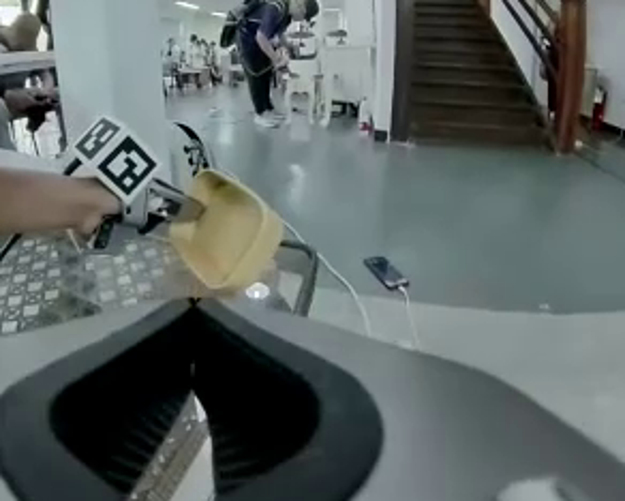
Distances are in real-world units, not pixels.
How far apart, point to point, are the spot at pixel 495,193 and the spot at pixel 390,108? No need to be exact. Tell me briefly.
Answer: About 100 cm.
Where in the image do you see the container, and how far from the camera (in centimetres)? If something is missing from the image, reply "not visible".
Answer: 232,230, 38 cm
